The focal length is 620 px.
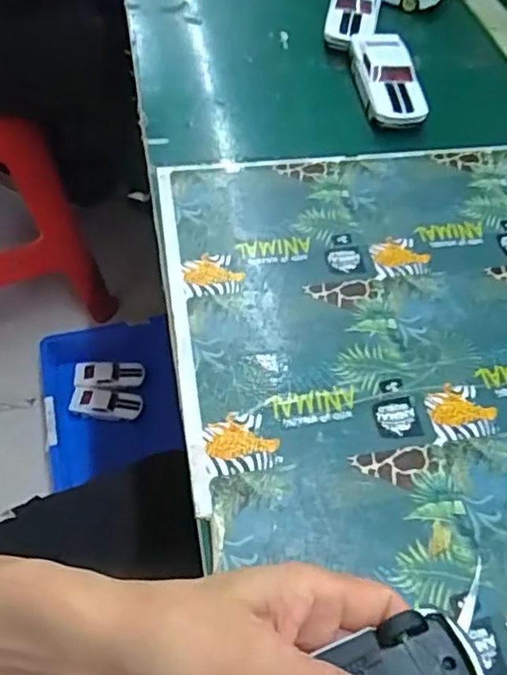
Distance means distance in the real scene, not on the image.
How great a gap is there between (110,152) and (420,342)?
0.853 meters

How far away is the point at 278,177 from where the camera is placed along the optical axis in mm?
547

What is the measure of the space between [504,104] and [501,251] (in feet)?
0.727

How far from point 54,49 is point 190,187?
2.236ft

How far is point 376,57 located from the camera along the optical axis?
0.606 m

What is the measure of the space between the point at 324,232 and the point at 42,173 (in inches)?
31.69

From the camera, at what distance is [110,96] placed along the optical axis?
1.084 m

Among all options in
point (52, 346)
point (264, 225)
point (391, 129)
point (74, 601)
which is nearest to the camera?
point (74, 601)

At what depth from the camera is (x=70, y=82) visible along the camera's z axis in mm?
1074

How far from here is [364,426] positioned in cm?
39.2

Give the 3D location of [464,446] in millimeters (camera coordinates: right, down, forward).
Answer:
(134, 69, 382)

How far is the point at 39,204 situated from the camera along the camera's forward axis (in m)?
1.175

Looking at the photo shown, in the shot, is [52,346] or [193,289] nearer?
[193,289]

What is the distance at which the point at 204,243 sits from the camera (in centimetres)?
49.1

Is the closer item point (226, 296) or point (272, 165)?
point (226, 296)

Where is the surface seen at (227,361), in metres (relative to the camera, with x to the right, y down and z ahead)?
(-0.016, 0.017, 0.422)

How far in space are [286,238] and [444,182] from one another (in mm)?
160

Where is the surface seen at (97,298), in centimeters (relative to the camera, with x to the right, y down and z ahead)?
(-32.7, -8.1, 136.5)

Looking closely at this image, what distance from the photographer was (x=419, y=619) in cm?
25.8

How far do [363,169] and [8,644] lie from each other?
0.443 metres

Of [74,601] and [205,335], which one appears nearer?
[74,601]

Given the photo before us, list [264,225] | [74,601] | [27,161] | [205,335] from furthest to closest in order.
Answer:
[27,161] > [264,225] > [205,335] > [74,601]

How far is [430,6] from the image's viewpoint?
71.2 centimetres
